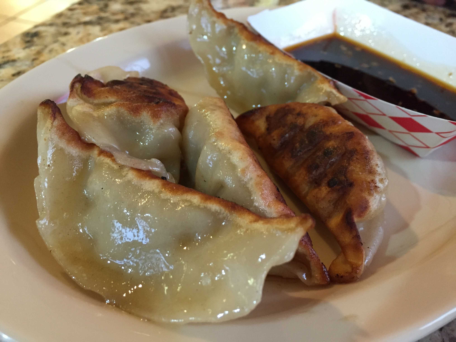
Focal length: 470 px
The depth of the translucent dumpling wrapper at 151,234 is 13.5cm.
The Euclidean distance from the surface at 127,282 to the translucent dumpling wrapper at 151,234 measures 1.6cm.
The depth of the surface at 76,246 is 14.1cm.
The distance from the camera to the surface at 152,247 is 13.5cm.
A string stretched from the surface at 245,247 to the surface at 152,247 would measure 2.9cm.
